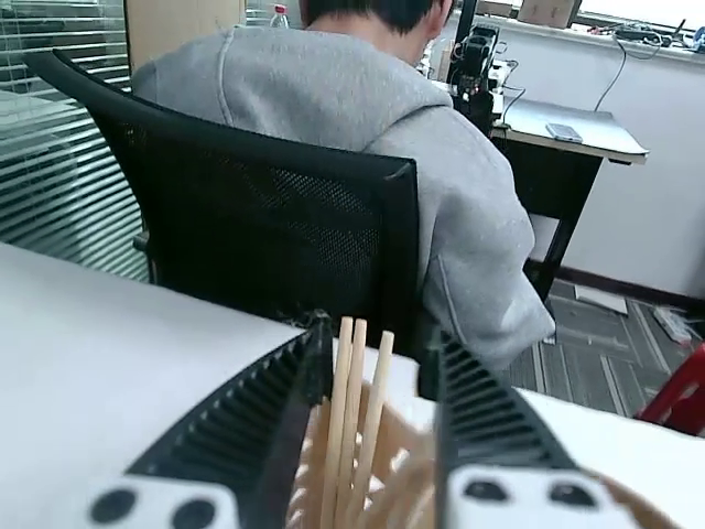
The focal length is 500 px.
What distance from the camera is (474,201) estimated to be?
0.459 metres

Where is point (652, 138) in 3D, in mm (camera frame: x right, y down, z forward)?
(1063, -463, 1829)

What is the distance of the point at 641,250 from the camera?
2005 millimetres

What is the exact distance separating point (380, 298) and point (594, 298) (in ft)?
5.549

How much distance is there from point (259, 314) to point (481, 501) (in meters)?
0.573

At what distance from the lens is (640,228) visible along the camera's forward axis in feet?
6.458

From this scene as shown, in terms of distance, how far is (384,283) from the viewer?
0.548 metres

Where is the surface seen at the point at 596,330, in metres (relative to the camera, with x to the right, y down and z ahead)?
(0.850, 0.237, 1.813)

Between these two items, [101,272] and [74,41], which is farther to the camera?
[74,41]

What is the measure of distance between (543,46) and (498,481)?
2025mm

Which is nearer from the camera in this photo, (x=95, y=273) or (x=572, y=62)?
(x=95, y=273)

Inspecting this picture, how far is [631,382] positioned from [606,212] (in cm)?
70.9

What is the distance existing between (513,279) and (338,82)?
0.260 metres

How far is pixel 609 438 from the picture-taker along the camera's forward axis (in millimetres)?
402

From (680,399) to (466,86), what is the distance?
105.2 centimetres

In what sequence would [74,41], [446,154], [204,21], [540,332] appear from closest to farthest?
[446,154] < [540,332] < [74,41] < [204,21]

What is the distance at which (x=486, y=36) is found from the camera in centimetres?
104.7

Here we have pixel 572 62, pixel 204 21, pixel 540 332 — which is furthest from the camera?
pixel 572 62

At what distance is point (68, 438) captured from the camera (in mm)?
346

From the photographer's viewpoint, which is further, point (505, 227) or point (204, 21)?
point (204, 21)

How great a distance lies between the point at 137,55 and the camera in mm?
1017

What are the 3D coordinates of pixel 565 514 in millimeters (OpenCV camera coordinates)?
(29, 36, 72)

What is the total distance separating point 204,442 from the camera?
90 mm
